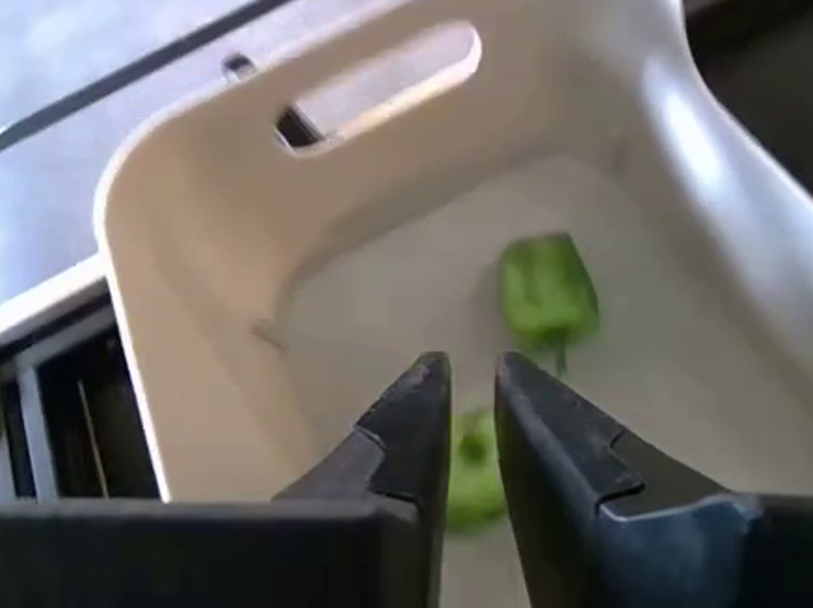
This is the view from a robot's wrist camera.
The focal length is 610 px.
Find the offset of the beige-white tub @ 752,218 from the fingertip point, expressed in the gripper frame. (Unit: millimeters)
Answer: It needs 69 mm to the right, 20 mm up and 43 mm forward.
